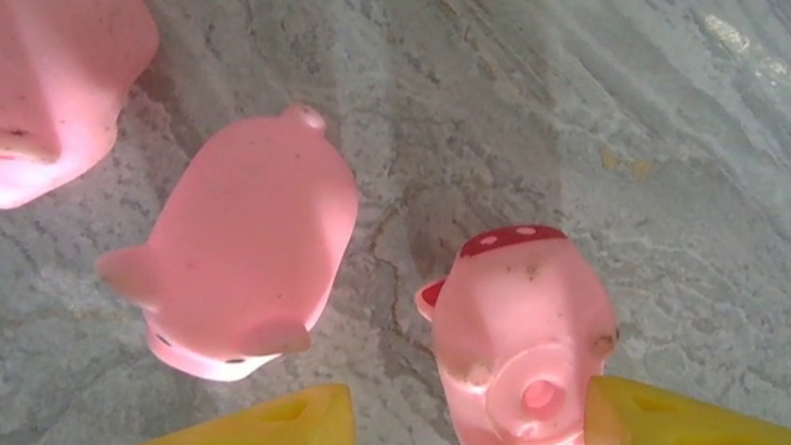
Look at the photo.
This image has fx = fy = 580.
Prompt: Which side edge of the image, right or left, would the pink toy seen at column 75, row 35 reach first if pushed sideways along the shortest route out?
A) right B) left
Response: B

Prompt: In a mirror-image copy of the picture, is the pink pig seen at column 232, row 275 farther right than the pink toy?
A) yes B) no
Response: B

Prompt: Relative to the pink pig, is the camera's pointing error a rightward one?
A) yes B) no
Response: A

